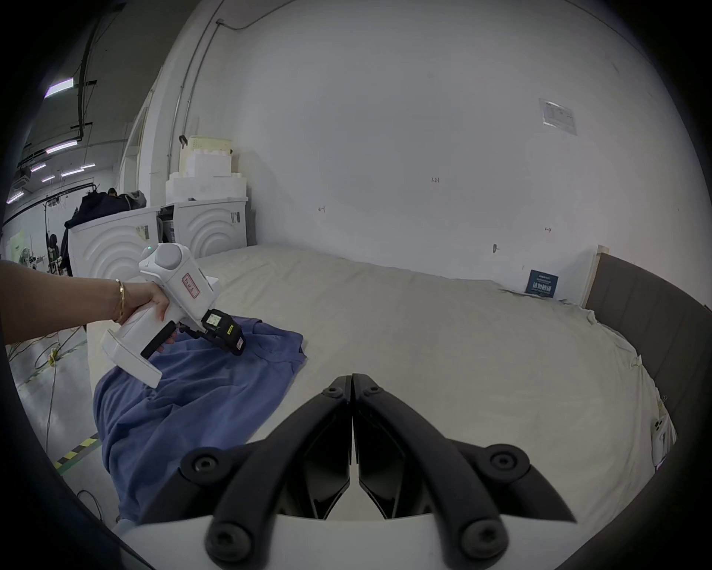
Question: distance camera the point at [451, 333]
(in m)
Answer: Approximately 0.482 meters.

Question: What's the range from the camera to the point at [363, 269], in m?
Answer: Approximately 0.943 meters.

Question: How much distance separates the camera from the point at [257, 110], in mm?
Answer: Approximately 1165 millimeters.

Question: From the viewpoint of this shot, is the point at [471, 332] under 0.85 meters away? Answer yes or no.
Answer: Yes.

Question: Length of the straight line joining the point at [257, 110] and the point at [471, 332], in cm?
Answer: Approximately 197.4 centimeters.

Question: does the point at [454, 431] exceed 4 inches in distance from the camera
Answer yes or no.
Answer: Yes.

